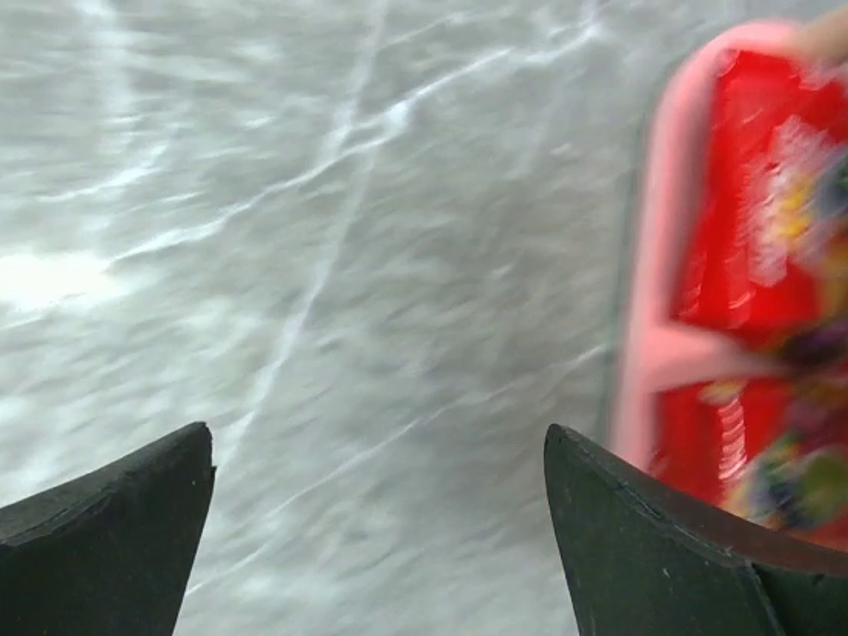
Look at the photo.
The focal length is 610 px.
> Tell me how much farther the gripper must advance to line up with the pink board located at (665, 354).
0.151 m
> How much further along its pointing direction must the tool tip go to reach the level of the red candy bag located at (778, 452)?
0.084 m
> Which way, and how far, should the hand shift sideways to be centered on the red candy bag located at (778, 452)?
right 0.200 m
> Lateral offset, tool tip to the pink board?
right 0.160 m
